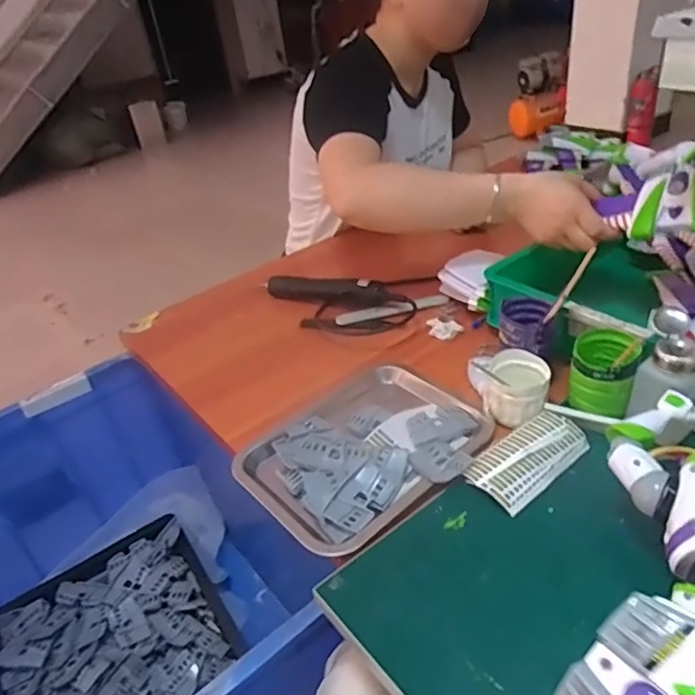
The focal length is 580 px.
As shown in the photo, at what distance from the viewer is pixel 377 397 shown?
27.61 inches

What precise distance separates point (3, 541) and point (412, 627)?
789mm

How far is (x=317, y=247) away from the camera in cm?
110.6

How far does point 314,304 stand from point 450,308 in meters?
0.205

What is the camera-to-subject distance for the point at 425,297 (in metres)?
0.867

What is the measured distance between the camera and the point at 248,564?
0.977 meters

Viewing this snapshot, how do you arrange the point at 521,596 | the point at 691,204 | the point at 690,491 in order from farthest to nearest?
the point at 691,204, the point at 521,596, the point at 690,491

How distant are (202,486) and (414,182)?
0.640 meters

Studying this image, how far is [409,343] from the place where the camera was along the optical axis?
31.28 inches

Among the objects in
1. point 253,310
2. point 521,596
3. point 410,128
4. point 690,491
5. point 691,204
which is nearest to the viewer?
point 690,491

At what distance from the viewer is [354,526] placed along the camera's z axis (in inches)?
21.78

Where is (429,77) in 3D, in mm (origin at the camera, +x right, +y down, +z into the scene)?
(147, -483, 1038)

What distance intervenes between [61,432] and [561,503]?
2.503 ft

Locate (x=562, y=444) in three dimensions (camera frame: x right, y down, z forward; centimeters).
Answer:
(21.3, 9.7, 57.4)

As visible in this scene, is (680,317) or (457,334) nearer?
(680,317)

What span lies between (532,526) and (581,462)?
0.096 meters

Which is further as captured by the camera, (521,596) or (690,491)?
(521,596)

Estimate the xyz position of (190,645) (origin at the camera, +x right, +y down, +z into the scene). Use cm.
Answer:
(-22.2, 42.2, 82.4)

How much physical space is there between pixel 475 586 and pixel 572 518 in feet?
0.359

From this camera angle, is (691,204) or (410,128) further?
(410,128)

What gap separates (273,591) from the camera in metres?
0.963

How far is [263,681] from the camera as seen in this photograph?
55.6 cm

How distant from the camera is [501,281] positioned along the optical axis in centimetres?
75.5
